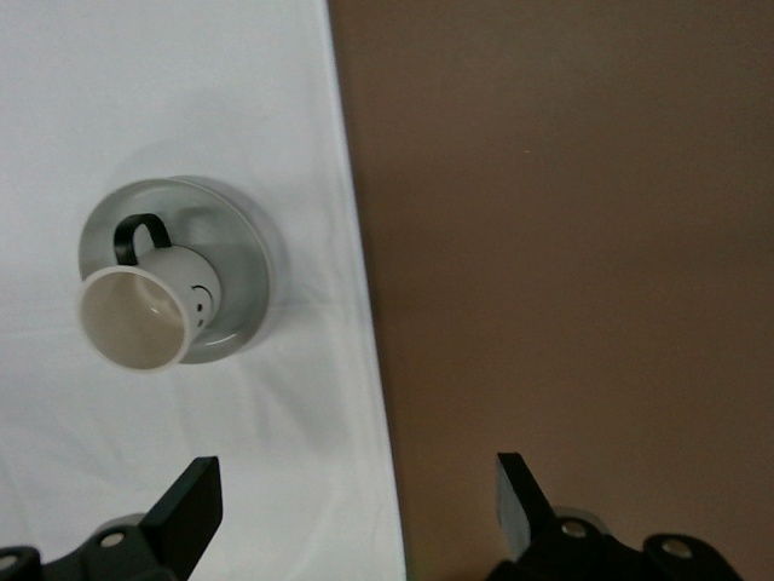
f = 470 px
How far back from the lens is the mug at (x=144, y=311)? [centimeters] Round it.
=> 47 centimeters.
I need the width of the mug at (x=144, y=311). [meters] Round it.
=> 0.09 meters.
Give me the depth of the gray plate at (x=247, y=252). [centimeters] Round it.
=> 44 centimeters.
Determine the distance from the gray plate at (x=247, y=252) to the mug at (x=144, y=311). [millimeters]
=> 128 millimeters.
